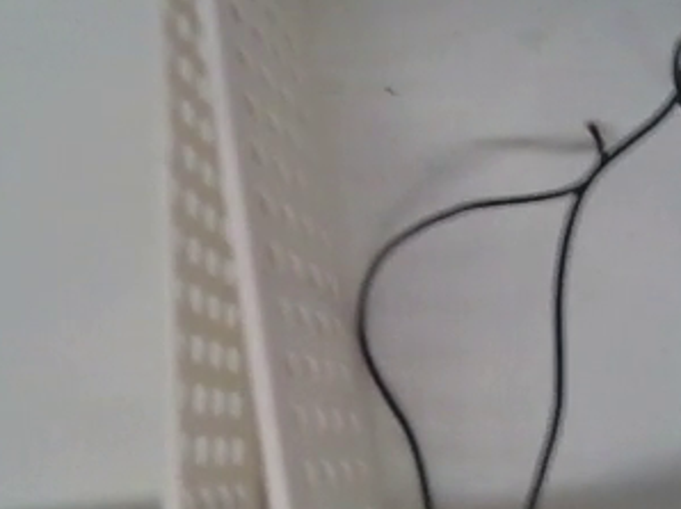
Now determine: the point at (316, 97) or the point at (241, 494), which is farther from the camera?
point at (316, 97)
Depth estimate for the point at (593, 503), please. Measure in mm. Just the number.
270
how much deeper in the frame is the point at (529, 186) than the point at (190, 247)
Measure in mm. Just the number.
49
